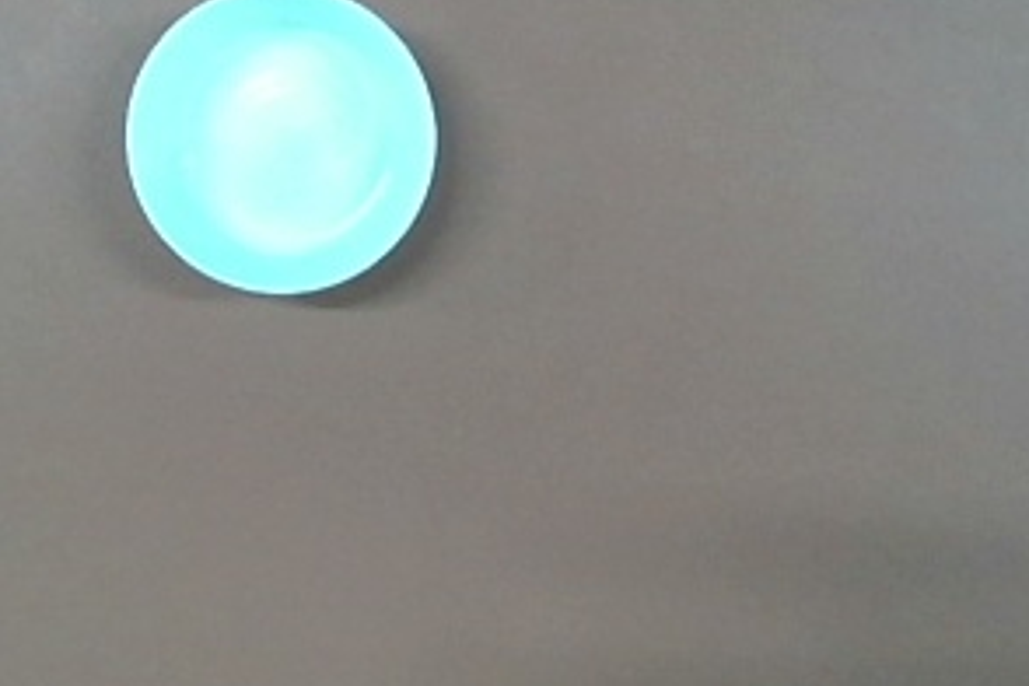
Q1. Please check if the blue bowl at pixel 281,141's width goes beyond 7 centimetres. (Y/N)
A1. Y

